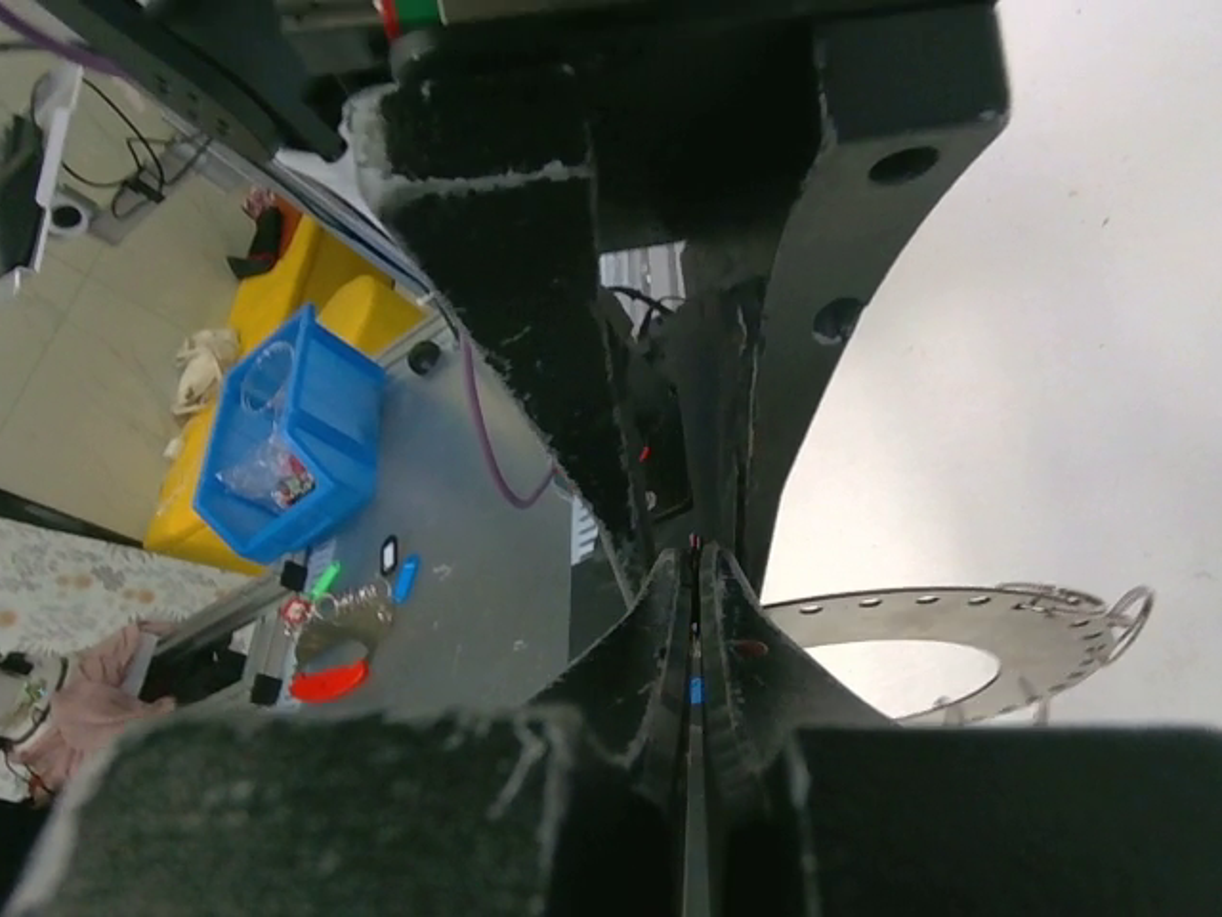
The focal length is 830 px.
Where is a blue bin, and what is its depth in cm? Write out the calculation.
Location: (302, 390)
Edges: (210, 525), (373, 362)
Apparent size = √((373 − 210)² + (525 − 362)²) = 231 px
Actual size ≈ 24.4 cm
Distance from the camera = focal length × actual size ÷ apparent size = 830 × 24.4 ÷ 231 = 87.7 cm
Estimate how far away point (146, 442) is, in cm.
262.0
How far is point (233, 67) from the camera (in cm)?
32.9
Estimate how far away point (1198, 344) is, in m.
0.421
